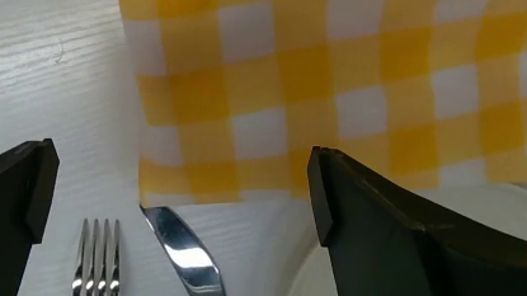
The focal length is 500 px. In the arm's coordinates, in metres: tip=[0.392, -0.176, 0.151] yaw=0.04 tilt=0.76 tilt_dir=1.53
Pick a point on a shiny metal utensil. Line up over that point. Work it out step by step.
Shiny metal utensil: pixel (187, 252)
Where the gripper would land: (174, 115)
Offset right in the image ≈ 0.007 m
Offset up in the image ≈ -0.091 m
Image right, in the arm's axes = (cos(yaw), sin(yaw)) = (cos(0.04), sin(0.04)) = (0.999, 0.040)
Image up, in the arm's axes = (-sin(yaw), cos(yaw)) = (-0.040, 0.999)
Move = offset right × image right + offset up × image up = 0.007 × (0.999, 0.040) + (-0.091) × (-0.040, 0.999) = (0.011, -0.091) m
New position = tip + move = (0.392, -0.176) + (0.011, -0.091) = (0.403, -0.267) m
Distance to move = √(0.011² + (-0.091)²) = 0.092 m
Lined up before moving (within 0.02 m)? 0.092 ≥ 0.02, so no
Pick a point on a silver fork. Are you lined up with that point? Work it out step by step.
Silver fork: pixel (95, 290)
Where the gripper would land: (174, 115)
Offset right in the image ≈ -0.045 m
Offset up in the image ≈ -0.109 m
Image right, in the arm's axes = (cos(yaw), sin(yaw)) = (cos(0.04), sin(0.04)) = (0.999, 0.040)
Image up, in the arm's axes = (-sin(yaw), cos(yaw)) = (-0.040, 0.999)
Move = offset right × image right + offset up × image up = -0.045 × (0.999, 0.040) + (-0.109) × (-0.040, 0.999) = (-0.041, -0.111) m
New position = tip + move = (0.392, -0.176) + (-0.041, -0.111) = (0.351, -0.287) m
Distance to move = √((-0.041)² + (-0.111)²) = 0.118 m
Lined up (within 0.02 m)? 0.118 ≥ 0.02, so no
